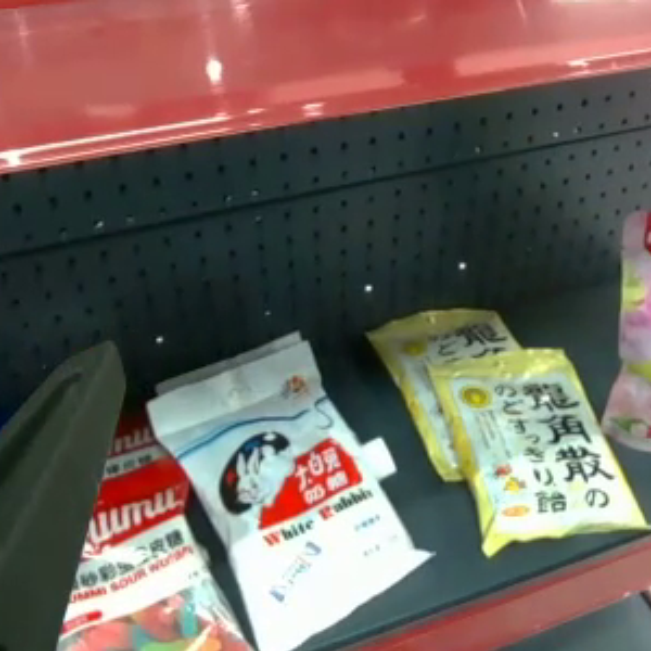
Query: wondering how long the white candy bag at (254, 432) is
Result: 213 mm.
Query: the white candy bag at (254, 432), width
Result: 120 mm.
